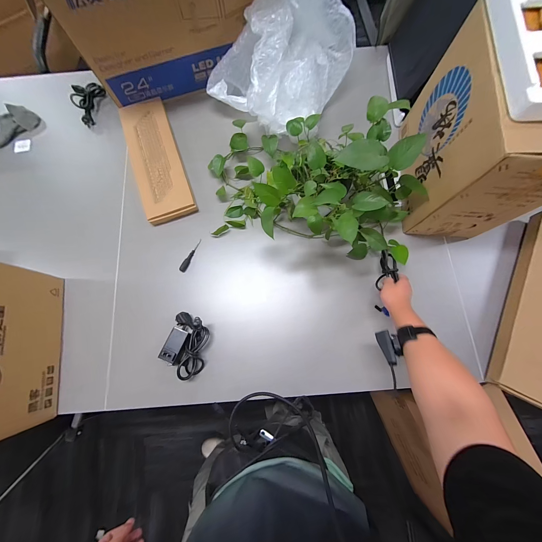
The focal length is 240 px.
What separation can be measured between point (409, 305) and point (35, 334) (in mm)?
915

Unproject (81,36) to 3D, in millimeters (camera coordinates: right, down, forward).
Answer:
(-514, -633, 639)

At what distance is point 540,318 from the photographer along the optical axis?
2.021ft

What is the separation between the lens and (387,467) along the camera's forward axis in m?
1.167

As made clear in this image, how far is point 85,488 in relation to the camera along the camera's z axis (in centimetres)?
118.5

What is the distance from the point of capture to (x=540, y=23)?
46.5 centimetres

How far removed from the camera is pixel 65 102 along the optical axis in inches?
35.04

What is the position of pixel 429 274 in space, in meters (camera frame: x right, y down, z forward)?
(0.477, 0.012, 0.711)

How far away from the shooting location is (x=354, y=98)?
89.7 centimetres

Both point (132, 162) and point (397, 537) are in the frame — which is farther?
point (397, 537)

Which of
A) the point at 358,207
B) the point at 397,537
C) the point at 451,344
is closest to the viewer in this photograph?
the point at 358,207

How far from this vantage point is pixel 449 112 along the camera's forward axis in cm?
55.3

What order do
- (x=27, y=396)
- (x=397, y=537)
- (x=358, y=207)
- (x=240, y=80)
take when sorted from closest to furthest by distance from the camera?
(x=358, y=207)
(x=27, y=396)
(x=240, y=80)
(x=397, y=537)

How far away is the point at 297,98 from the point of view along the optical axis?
0.674 meters

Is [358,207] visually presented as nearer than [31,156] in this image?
Yes

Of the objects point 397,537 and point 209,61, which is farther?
point 397,537

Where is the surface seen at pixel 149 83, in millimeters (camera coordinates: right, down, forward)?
(-409, -632, 797)

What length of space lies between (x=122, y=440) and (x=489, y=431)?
159.5 centimetres

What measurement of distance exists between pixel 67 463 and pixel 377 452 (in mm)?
1561

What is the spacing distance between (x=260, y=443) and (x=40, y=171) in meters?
1.117

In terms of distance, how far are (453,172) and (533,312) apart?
44.1 cm

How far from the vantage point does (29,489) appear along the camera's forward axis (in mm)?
1322

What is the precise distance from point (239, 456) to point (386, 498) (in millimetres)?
1127
